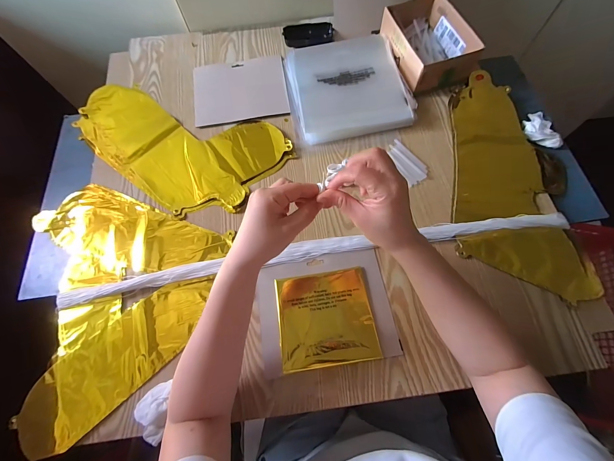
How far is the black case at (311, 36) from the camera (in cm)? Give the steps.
Edge pixels: (283, 36), (334, 30)
Physical size ≈ 11.4 cm
Apparent size = √((334 − 283)² + (36 − 30)²) = 51 px
Focal length ≈ 280 px
Depth = focal length × physical size ÷ apparent size = 280 × 11.4 ÷ 51 = 62.6 cm
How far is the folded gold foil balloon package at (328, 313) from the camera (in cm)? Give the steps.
Edge pixels: (279, 331), (373, 316)
Physical size ≈ 13.9 cm
Apparent size = √((373 − 279)² + (331 − 316)²) = 95 px
Depth = focal length × physical size ÷ apparent size = 280 × 13.9 ÷ 95 = 41.0 cm
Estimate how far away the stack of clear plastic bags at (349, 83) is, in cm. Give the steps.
Edge pixels: (290, 106), (403, 83)
Physical size ≈ 23.0 cm
Apparent size = √((403 − 290)² + (106 − 83)²) = 115 px
Depth = focal length × physical size ÷ apparent size = 280 × 23.0 ÷ 115 = 56.0 cm
